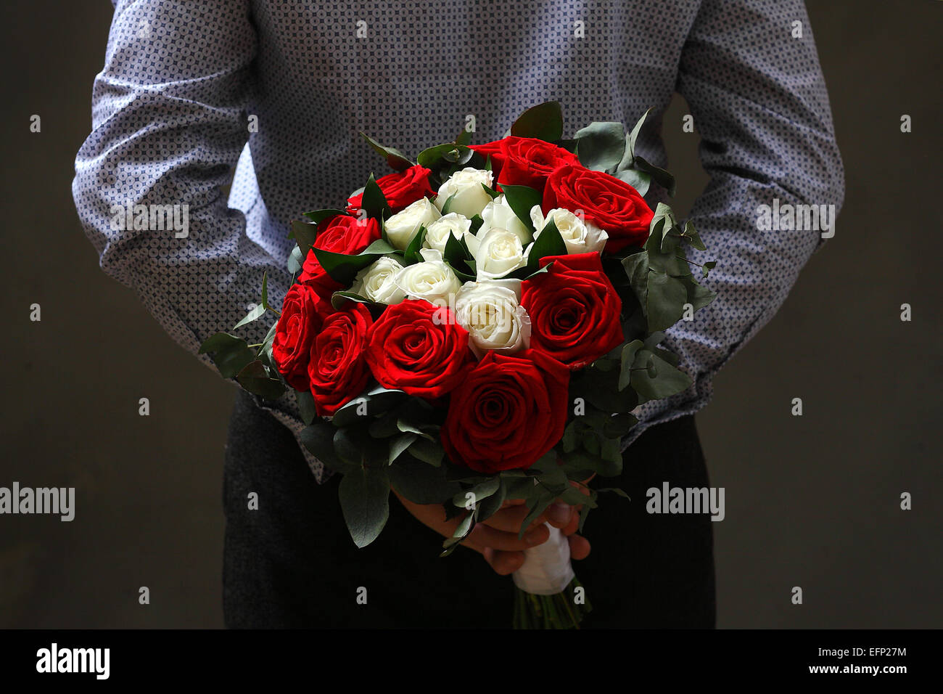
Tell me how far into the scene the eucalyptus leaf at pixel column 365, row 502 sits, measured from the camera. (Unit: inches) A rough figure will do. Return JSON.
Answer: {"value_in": 35}
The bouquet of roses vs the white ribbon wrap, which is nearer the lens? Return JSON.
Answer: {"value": "bouquet of roses"}
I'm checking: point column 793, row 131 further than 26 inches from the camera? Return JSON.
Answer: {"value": true}
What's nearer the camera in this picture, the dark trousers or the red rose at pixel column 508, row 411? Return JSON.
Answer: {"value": "red rose"}
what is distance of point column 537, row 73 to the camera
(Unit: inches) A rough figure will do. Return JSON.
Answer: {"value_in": 41}
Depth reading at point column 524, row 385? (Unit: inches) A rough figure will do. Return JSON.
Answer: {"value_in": 32}
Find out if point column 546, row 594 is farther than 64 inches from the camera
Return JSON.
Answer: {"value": false}
